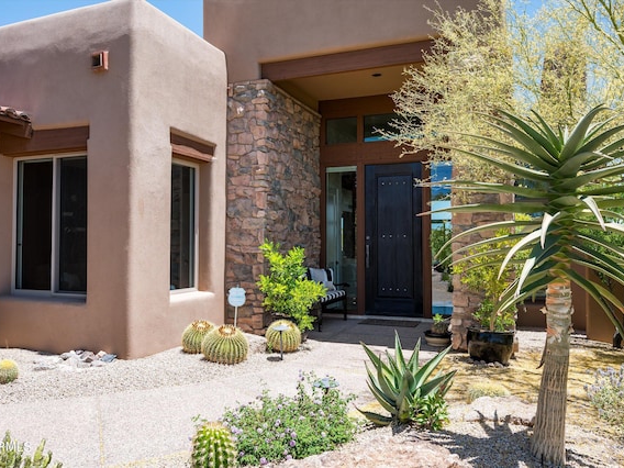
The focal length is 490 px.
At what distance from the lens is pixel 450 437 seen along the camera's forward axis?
2894 mm

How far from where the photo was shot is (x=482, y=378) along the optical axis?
520cm

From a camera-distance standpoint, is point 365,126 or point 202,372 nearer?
point 202,372

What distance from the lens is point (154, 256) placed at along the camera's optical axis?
6219mm

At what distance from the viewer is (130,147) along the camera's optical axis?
5912 millimetres

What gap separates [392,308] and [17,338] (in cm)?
609

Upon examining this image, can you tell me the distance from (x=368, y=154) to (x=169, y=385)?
238 inches

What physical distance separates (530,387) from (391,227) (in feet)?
15.9

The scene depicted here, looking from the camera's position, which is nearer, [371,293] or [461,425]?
[461,425]

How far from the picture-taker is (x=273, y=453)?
288 cm

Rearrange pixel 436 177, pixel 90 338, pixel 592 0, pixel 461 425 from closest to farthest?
pixel 461 425, pixel 592 0, pixel 90 338, pixel 436 177

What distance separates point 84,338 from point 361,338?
3.85 meters

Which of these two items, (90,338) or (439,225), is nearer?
(90,338)

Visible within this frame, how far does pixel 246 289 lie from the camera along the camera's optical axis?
755cm

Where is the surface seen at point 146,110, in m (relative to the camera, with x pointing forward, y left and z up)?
(6.11, 2.06, 1.54)

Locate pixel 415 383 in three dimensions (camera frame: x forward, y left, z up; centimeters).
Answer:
(326, -68, -99)

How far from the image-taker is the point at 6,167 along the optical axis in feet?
22.1

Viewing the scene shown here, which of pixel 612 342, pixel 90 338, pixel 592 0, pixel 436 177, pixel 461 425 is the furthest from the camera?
pixel 436 177

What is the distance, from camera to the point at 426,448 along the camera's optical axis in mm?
2713

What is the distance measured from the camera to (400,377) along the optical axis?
3.31 metres

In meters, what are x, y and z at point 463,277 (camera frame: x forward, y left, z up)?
(6.31, -1.92, -0.55)

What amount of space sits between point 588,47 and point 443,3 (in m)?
2.48

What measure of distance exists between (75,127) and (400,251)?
19.0 ft
